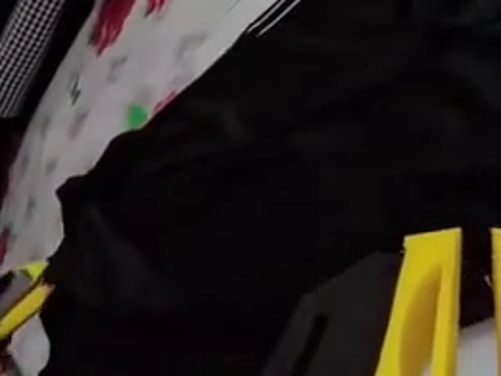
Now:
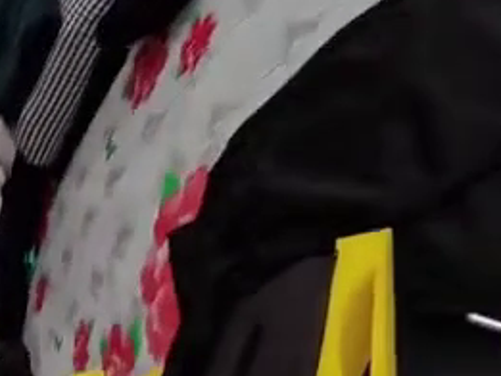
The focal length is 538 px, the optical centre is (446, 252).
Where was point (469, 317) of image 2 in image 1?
moved
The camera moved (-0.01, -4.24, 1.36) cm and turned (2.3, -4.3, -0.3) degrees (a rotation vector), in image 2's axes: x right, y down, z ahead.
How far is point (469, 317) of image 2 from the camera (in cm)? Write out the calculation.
In image 1: it moved, so can't triangulate
Estimated depth ~ 22.5 cm
